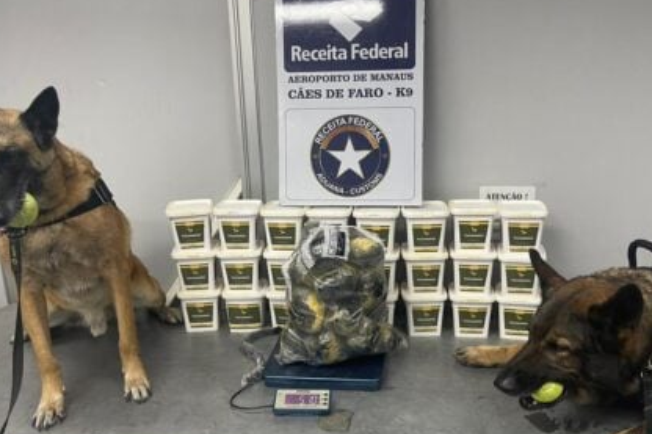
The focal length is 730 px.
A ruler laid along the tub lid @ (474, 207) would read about 0.4 feet.
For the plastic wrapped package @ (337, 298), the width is 1.1 feet.
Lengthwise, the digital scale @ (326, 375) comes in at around 0.9 feet.
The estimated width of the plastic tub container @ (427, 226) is 0.4 feet.
